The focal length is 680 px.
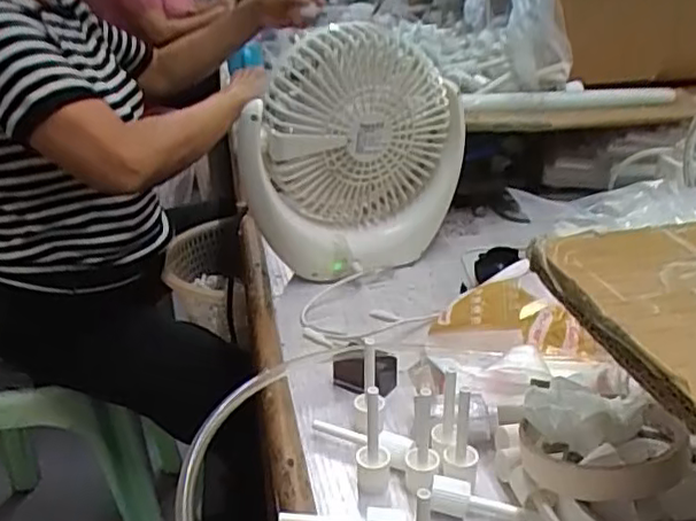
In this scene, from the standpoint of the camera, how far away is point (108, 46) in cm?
101.2

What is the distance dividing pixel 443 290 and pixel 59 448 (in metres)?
1.056

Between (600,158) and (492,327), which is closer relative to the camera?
(492,327)

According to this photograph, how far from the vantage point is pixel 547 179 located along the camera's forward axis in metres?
0.830

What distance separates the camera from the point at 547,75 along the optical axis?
0.710 metres

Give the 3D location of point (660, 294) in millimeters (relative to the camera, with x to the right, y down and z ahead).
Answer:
(137, 15, 298)

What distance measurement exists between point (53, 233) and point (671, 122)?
754 millimetres

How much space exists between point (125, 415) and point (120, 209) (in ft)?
1.147

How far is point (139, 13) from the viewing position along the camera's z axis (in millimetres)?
2646

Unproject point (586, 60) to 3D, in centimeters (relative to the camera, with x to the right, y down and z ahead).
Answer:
(23.9, -20.1, 68.3)

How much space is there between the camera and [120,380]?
0.923 metres

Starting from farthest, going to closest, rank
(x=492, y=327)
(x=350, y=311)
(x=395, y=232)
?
1. (x=395, y=232)
2. (x=350, y=311)
3. (x=492, y=327)

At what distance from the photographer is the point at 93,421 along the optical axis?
1000 mm

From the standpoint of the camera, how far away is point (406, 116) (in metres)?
0.581

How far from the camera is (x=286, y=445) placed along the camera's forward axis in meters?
0.400

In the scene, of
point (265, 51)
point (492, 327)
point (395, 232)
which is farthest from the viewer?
point (265, 51)

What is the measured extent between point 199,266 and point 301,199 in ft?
2.006

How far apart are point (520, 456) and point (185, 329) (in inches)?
26.30

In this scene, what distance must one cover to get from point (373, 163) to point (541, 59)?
0.834 feet

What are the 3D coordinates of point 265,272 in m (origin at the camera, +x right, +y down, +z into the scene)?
(-0.075, 0.011, 0.620)

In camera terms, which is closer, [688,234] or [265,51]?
[688,234]

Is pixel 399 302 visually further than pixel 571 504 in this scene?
Yes

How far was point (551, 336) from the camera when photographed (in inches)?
18.34
